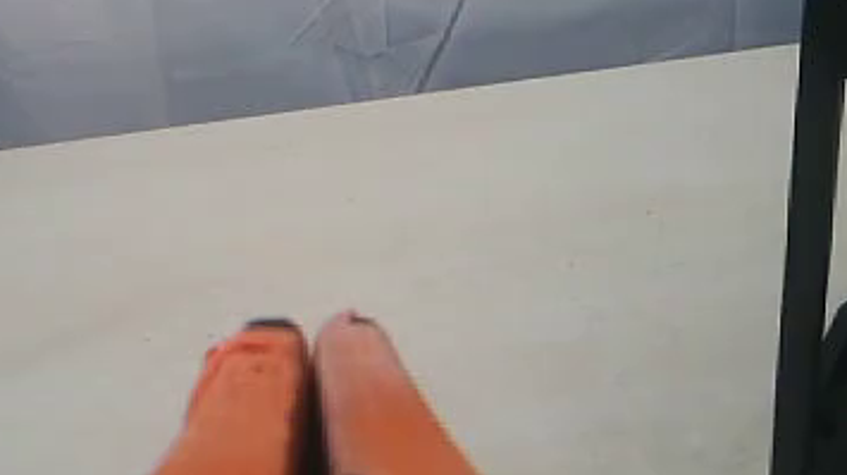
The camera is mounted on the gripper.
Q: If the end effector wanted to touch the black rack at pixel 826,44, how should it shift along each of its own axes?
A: 14.0 centimetres to the right; 2.9 centimetres down; 20.1 centimetres forward
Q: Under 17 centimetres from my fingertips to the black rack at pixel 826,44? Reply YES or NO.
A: NO
